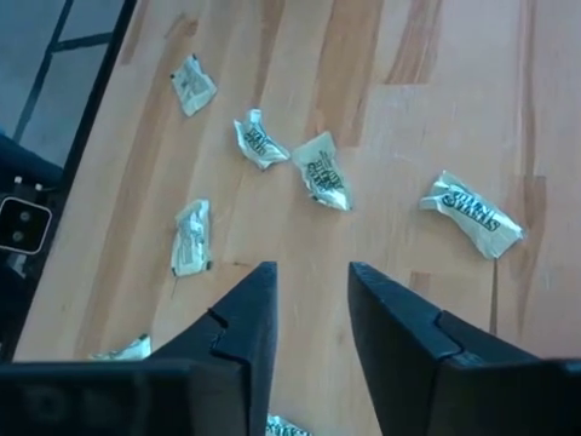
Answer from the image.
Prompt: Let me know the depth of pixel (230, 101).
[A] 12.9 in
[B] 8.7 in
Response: A

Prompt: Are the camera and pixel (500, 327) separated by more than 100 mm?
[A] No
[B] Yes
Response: B

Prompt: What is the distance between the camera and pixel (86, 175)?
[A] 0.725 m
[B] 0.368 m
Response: B

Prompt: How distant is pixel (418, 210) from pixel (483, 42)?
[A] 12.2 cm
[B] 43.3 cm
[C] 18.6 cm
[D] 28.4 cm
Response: A

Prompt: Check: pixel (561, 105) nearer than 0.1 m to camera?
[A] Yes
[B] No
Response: B

